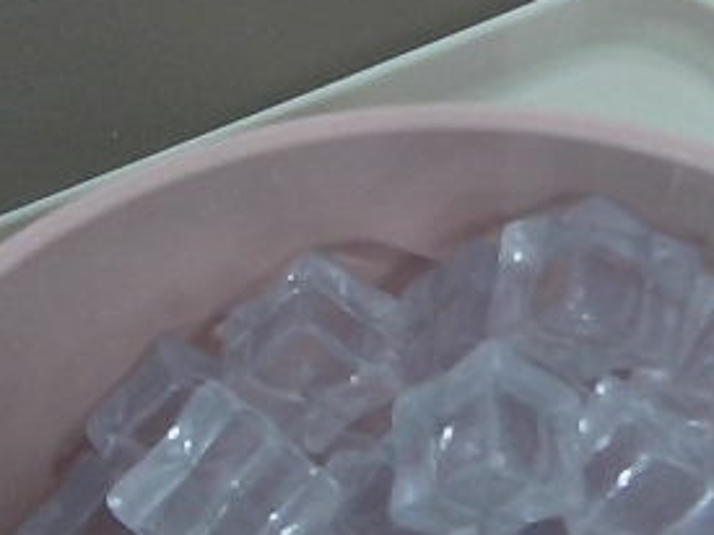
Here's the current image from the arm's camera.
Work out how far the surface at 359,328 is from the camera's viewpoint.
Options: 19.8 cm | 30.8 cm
19.8 cm
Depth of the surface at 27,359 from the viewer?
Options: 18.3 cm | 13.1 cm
18.3 cm
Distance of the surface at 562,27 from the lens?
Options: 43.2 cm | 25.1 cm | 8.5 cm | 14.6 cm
25.1 cm
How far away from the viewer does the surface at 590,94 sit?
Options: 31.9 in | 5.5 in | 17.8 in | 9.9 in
9.9 in
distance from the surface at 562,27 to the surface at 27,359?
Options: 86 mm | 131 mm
131 mm
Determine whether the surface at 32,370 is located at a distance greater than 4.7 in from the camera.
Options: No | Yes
Yes
